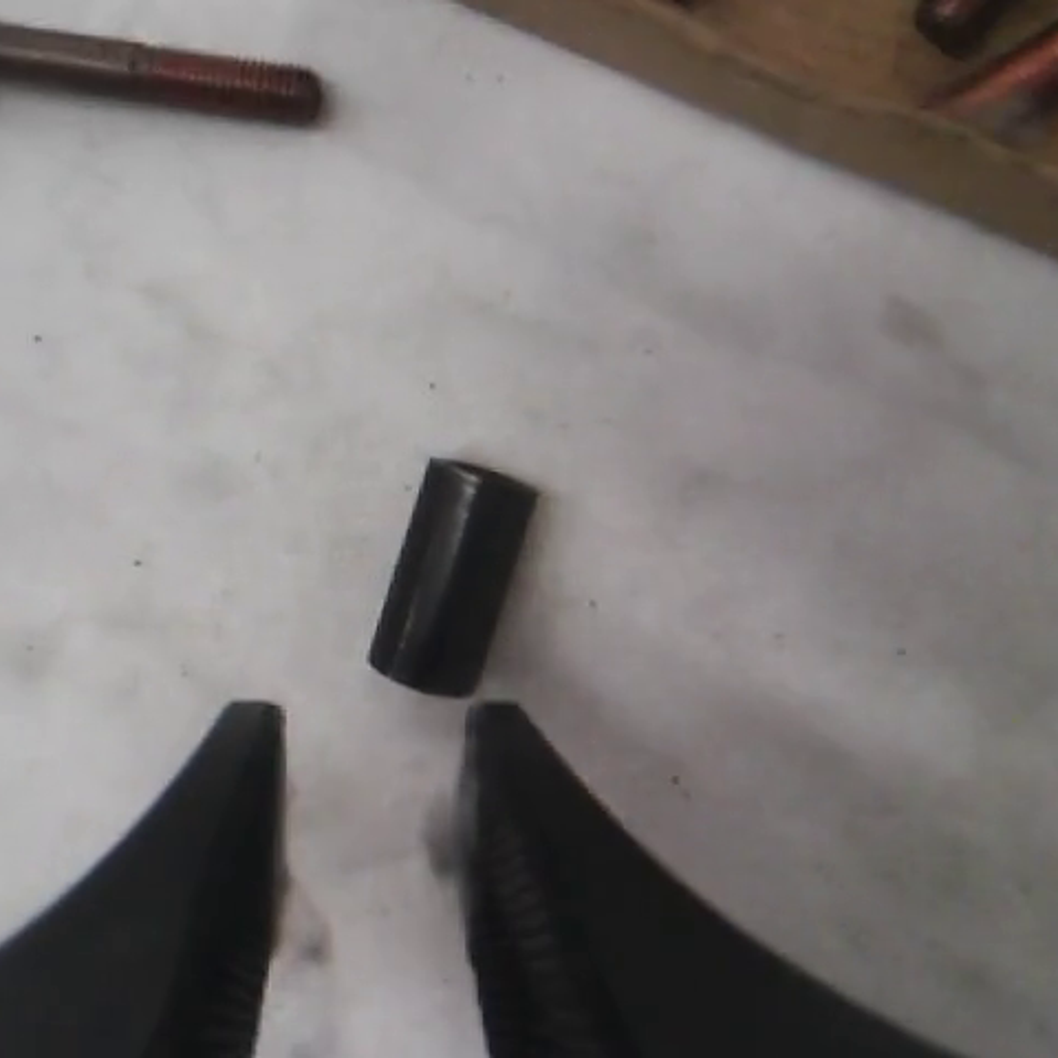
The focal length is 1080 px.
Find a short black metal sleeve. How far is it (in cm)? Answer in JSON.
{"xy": [450, 576], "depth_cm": 16.3}
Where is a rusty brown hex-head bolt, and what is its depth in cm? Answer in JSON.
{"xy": [93, 67], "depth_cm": 17.6}
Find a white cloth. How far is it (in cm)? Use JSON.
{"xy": [5, 439], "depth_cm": 18.8}
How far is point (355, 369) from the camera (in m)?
0.177
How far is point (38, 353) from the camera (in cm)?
18.7
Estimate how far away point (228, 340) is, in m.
0.181
